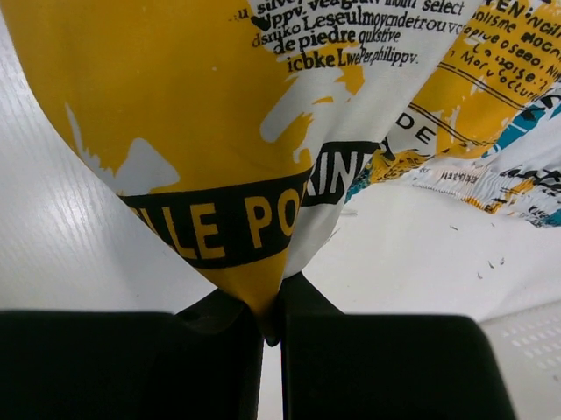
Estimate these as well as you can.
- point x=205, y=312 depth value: 7.7 centimeters
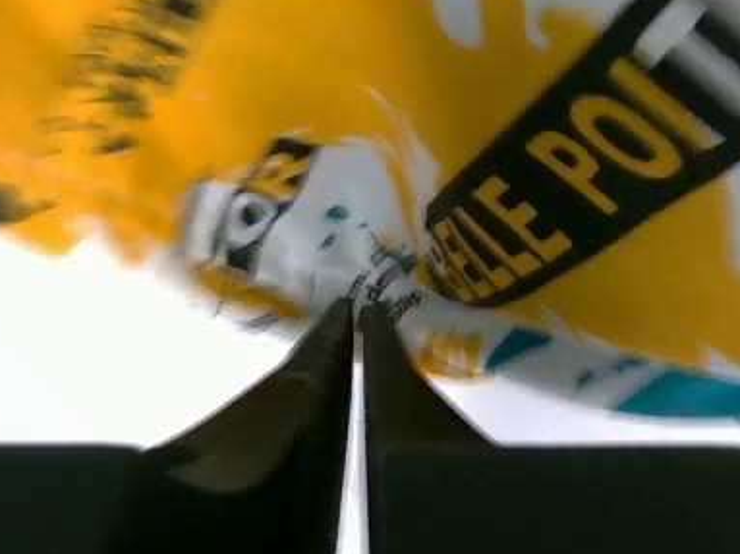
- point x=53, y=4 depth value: 12.4 centimeters
